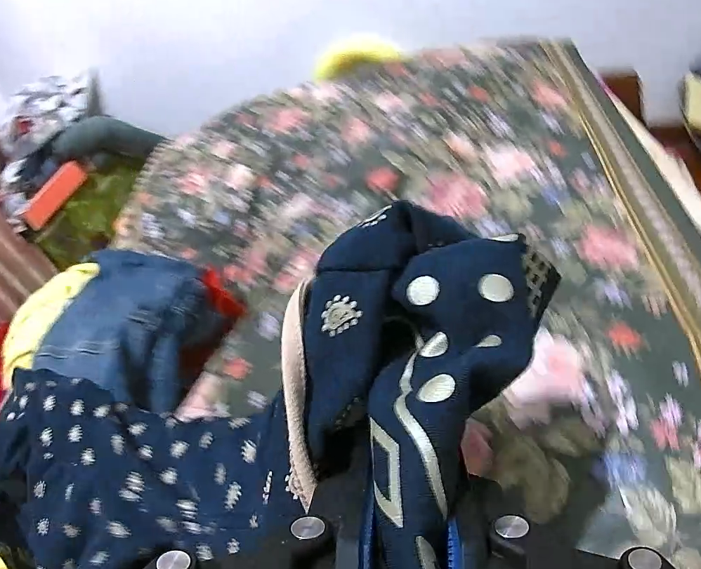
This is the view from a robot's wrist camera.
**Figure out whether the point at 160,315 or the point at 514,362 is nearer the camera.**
the point at 514,362

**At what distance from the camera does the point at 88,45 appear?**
51.8 inches

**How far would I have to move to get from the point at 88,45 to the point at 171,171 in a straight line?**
52.1 inches

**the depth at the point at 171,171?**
24.8 inches

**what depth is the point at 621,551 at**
5.0 inches

